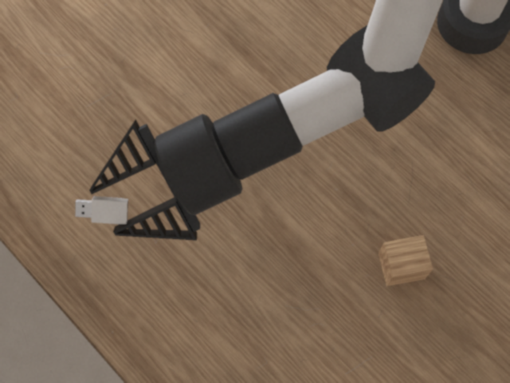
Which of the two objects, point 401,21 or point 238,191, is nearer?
point 401,21

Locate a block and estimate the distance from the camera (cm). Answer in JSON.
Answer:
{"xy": [405, 260], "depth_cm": 67.4}

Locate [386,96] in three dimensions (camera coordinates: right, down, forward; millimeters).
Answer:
(88, -63, 546)

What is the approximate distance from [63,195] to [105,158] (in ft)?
0.165

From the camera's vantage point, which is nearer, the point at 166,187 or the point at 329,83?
the point at 329,83

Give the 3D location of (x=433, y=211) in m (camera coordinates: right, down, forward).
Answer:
(0.159, 0.017, 0.724)

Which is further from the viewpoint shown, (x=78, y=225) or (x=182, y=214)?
(x=78, y=225)

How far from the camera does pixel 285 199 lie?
0.726 m

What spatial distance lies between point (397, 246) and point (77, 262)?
274mm

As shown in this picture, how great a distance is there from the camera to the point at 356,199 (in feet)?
2.385

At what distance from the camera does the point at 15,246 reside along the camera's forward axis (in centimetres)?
70.8

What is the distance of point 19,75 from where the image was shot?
0.768 meters

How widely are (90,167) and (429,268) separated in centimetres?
31.2

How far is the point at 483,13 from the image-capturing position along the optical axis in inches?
29.03

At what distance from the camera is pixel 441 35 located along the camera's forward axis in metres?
0.782

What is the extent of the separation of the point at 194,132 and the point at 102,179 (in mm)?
78

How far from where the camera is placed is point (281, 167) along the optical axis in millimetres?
737

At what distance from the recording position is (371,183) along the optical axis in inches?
28.84
